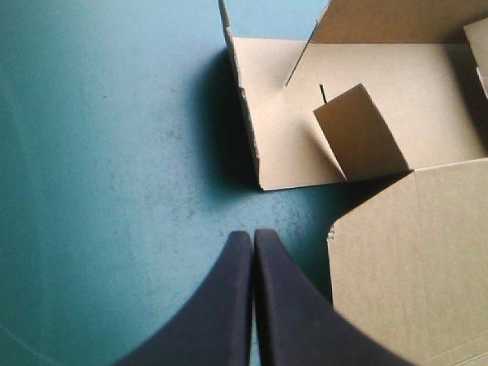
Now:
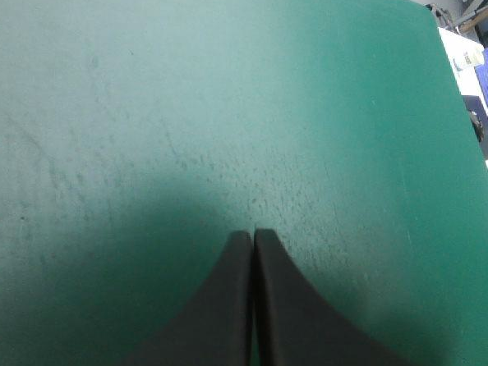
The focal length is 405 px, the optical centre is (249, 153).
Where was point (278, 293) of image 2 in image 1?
on the gripper
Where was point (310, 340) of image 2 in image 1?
on the gripper
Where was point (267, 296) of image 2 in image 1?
on the gripper
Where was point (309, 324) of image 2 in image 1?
on the gripper
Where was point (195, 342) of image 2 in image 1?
on the gripper
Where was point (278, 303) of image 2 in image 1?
on the gripper
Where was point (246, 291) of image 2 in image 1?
on the gripper
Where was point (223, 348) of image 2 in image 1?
on the gripper
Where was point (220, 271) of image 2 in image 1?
on the gripper
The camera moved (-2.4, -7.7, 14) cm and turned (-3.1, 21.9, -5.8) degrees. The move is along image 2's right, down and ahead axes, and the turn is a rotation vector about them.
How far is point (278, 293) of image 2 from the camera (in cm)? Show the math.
Same point in image 1: it moves with the camera, so can't triangulate
Depth by eye ≈ 8.2 cm
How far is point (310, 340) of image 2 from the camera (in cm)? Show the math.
Same point in image 1: it moves with the camera, so can't triangulate
Depth by eye ≈ 6.6 cm
